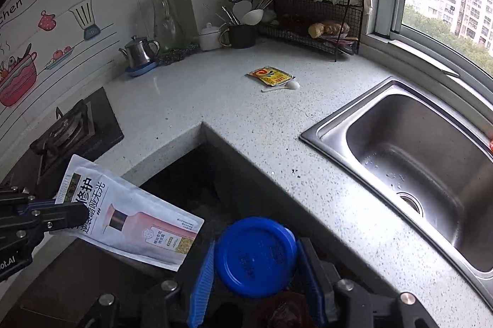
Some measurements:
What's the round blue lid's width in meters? Approx. 0.040 meters.
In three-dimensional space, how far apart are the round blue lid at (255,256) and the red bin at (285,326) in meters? Approx. 0.847 meters.
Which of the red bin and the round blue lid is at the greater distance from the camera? The red bin.
